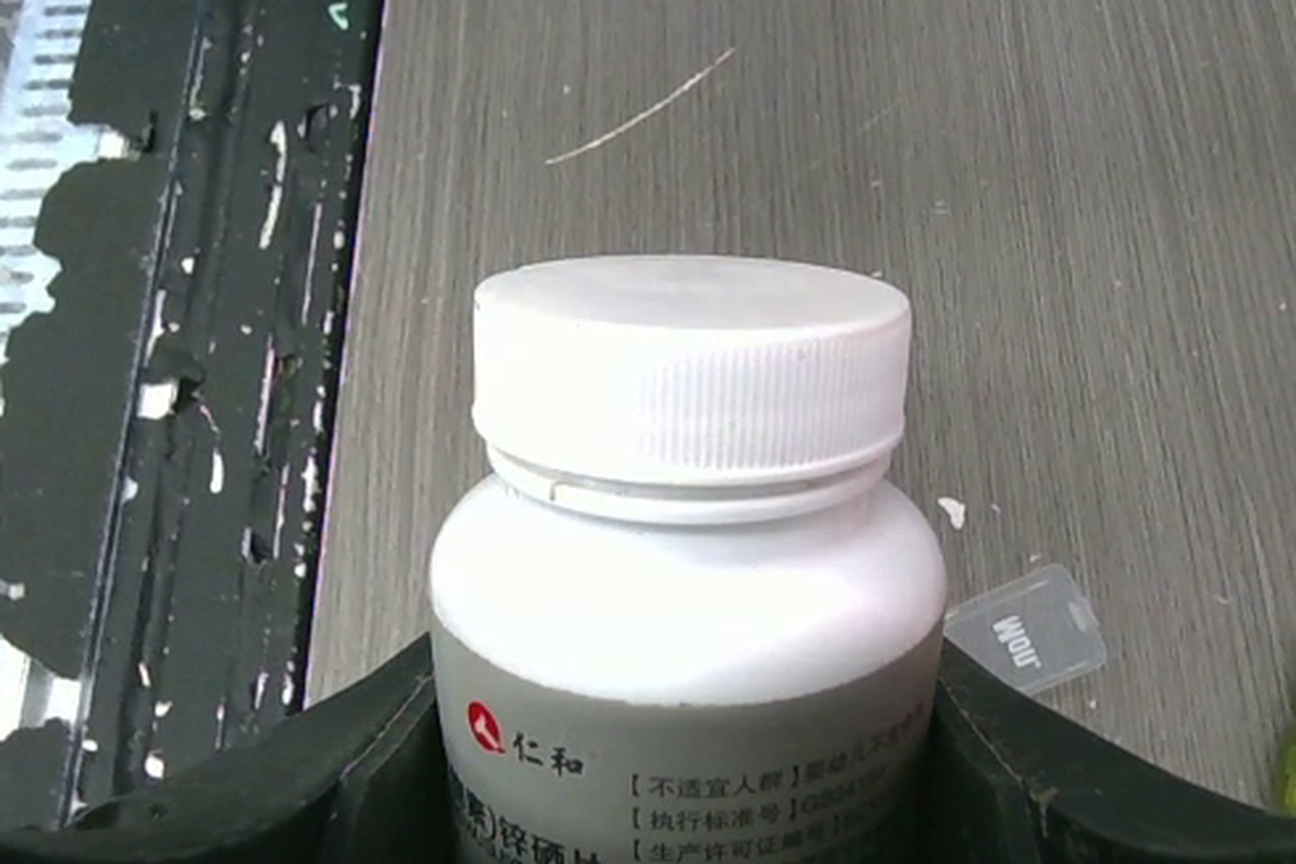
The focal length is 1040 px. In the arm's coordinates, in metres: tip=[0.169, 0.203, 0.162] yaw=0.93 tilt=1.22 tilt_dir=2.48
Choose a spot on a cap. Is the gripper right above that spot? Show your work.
Cap: pixel (691, 372)
Where the gripper would land: (687, 625)
Offset right in the picture ≈ -0.002 m
Offset up in the picture ≈ 0.004 m
Picture right, in the arm's axes = (cos(yaw), sin(yaw)) = (cos(0.93), sin(0.93)) = (0.598, 0.802)
Picture up, in the arm's axes = (-sin(yaw), cos(yaw)) = (-0.802, 0.598)
Move = offset right × picture right + offset up × picture up = -0.002 × (0.598, 0.802) + 0.004 × (-0.802, 0.598) = (-0.004, 0.001) m
Target = tip + move = (0.169, 0.203) + (-0.004, 0.001) = (0.165, 0.204) m
Distance to move = √((-0.004)² + 0.001²) = 0.004 m
Lined up (within 0.02 m)? 0.004 < 0.02, so yes
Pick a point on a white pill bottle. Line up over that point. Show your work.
White pill bottle: pixel (691, 588)
Where the gripper would land: (687, 625)
Offset right in the picture ≈ -0.002 m
Offset up in the picture ≈ -0.011 m (as if seen from straight overhead; perspective puts the point's pixel above the landing spot)
Picture right, in the arm's axes = (cos(yaw), sin(yaw)) = (cos(0.93), sin(0.93)) = (0.598, 0.802)
Picture up, in the arm's axes = (-sin(yaw), cos(yaw)) = (-0.802, 0.598)
Move = offset right × picture right + offset up × picture up = -0.002 × (0.598, 0.802) + (-0.011) × (-0.802, 0.598) = (0.008, -0.008) m
Target = tip + move = (0.169, 0.203) + (0.008, -0.008) = (0.177, 0.195) m
Distance to move = √(0.008² + (-0.008)²) = 0.011 m
Lined up before the move (within 0.02 m)? 0.011 < 0.02, so yes
